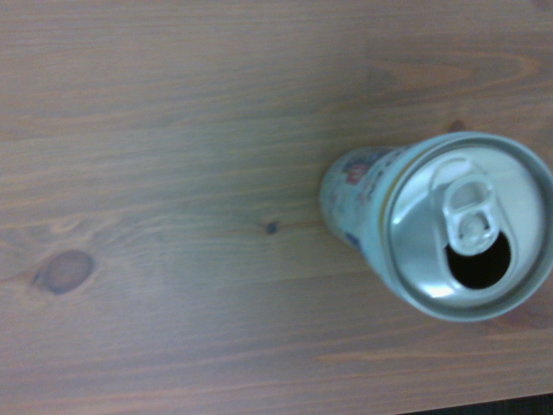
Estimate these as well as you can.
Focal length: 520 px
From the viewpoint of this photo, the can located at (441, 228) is 14.9 cm away.
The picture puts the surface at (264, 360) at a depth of 29.5 cm.
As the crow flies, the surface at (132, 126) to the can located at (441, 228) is 18.8 cm.
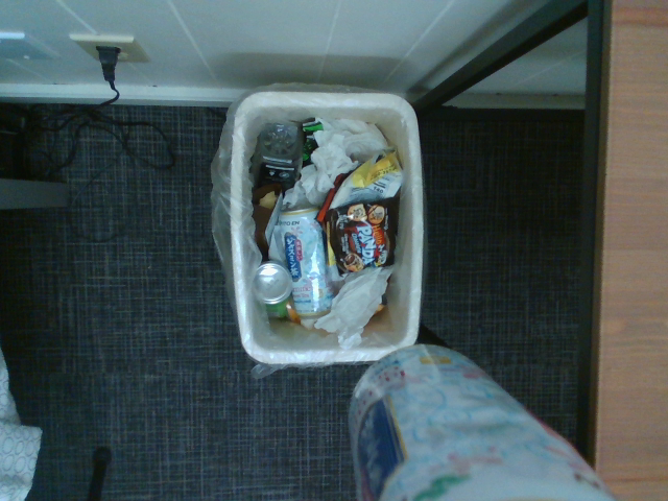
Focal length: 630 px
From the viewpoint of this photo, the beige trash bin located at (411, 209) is 65.9 cm away.
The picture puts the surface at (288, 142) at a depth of 66.8 cm.
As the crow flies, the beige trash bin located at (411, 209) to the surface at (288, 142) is 14.8 cm.
